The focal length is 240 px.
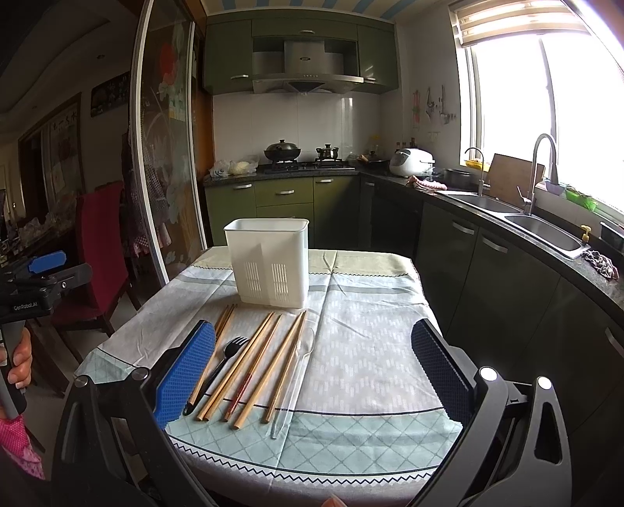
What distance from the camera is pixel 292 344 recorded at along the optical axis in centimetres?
37.0

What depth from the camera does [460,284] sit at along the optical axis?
0.91 metres

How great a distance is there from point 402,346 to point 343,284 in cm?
20.5

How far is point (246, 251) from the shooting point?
41.1cm

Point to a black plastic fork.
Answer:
(218, 367)

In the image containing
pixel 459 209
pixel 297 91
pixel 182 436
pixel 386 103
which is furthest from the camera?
pixel 386 103

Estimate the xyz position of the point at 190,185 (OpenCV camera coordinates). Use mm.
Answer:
(-840, -507, 1484)

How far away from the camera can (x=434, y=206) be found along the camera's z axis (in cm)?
103.5

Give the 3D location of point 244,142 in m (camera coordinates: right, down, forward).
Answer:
(-0.644, -1.126, 2.107)

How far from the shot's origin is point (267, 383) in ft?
0.99

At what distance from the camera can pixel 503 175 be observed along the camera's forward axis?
1.00 metres

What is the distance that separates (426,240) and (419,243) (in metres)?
0.07

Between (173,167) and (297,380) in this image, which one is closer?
(297,380)

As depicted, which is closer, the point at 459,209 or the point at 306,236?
the point at 306,236

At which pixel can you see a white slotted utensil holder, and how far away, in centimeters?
(271, 262), 41.2 centimeters

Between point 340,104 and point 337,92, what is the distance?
13.9 centimetres

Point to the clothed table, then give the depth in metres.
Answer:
[370,351], 0.347 metres

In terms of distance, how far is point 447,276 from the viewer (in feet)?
3.29

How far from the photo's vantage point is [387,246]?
1.60 metres

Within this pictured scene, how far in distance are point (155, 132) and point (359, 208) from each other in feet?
5.45

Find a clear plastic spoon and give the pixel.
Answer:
(294, 382)
